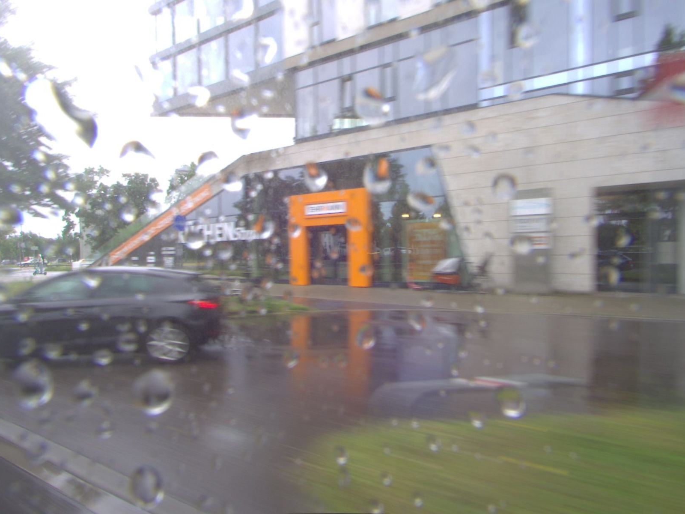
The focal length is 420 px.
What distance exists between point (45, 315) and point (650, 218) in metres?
16.9

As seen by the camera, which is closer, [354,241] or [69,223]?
[354,241]

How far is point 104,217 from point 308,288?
6220 centimetres

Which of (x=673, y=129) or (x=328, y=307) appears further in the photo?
(x=328, y=307)

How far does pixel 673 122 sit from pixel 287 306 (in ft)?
32.9

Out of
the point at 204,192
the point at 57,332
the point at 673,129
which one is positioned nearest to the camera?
the point at 673,129

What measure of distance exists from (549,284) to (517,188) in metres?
3.41

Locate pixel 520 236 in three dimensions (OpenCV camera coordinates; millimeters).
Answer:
(5984, -652, 14271)

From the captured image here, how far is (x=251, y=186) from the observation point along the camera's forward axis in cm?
3738

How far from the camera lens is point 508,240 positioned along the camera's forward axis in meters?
15.1

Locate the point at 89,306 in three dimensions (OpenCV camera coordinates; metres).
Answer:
(-3.61, 0.67, 5.92)

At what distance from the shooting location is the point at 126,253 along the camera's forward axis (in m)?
28.9

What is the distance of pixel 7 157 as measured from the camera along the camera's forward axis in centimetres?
1387

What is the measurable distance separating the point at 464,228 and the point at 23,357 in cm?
1373

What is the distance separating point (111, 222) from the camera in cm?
6657

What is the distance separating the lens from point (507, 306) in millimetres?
12311

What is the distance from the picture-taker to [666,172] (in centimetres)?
1281

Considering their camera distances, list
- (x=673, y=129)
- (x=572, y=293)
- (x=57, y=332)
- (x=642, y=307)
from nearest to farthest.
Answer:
(x=673, y=129) → (x=57, y=332) → (x=642, y=307) → (x=572, y=293)

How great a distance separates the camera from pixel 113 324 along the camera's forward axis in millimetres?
5935

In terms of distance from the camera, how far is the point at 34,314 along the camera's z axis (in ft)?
19.1

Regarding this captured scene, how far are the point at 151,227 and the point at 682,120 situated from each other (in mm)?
27925

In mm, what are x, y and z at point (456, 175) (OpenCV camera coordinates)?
(4309, -2957, 16052)

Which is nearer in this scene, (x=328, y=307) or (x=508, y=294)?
(x=328, y=307)
